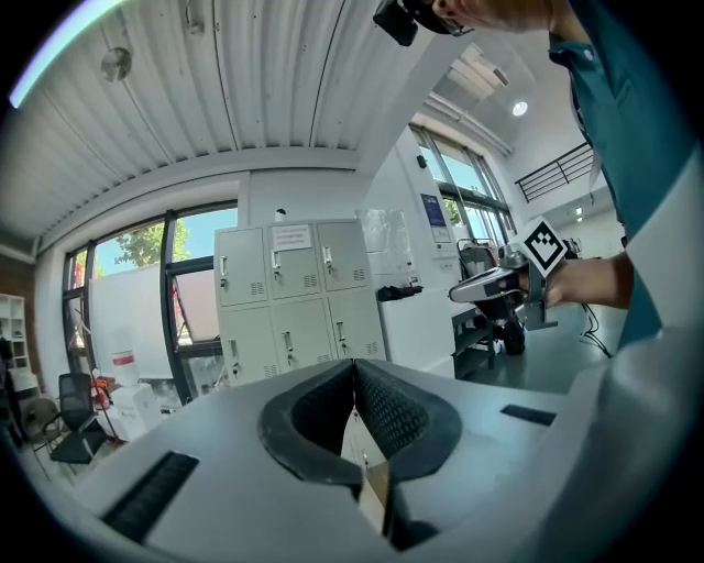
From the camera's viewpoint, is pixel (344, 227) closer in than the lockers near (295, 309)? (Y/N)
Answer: N.
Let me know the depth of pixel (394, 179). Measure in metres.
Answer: 1.911
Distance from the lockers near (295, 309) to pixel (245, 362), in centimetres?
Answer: 41.2
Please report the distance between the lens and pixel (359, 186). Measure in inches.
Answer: 67.9
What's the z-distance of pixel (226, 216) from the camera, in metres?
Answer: 1.562
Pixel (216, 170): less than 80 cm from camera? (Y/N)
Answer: N.
